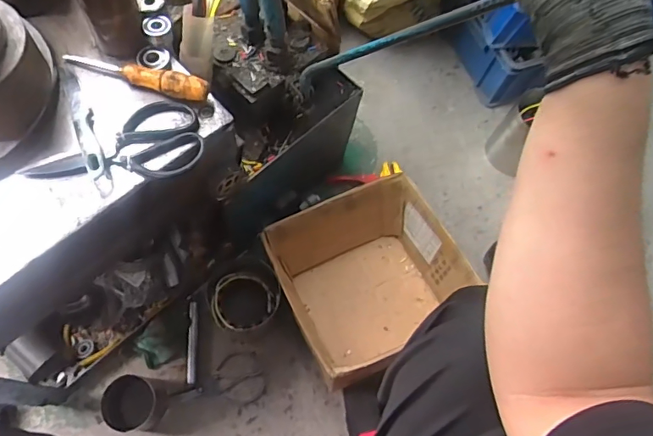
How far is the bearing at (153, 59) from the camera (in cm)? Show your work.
Edge pixels: (137, 55), (171, 60)
True span across the view ≈ 4.4 cm
Apparent span = √((171 − 137)² + (60 − 55)²) = 34 px
Focal length ≈ 470 px
Depth = focal length × true span / apparent span = 470 × 4.4 / 34 = 60.8 cm
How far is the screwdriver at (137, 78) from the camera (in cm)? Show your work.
Edge pixels: (63, 55), (208, 93)
True span across the view ≈ 18.4 cm
Apparent span = √((208 − 63)² + (93 − 55)²) = 150 px
Depth = focal length × true span / apparent span = 470 × 18.4 / 150 = 57.7 cm
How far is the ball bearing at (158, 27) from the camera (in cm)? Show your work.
Edge pixels: (142, 26), (172, 26)
True span across the view ≈ 3.8 cm
Apparent span = 172 − 142 = 30 px
Depth = focal length × true span / apparent span = 470 × 3.8 / 30 = 59.5 cm
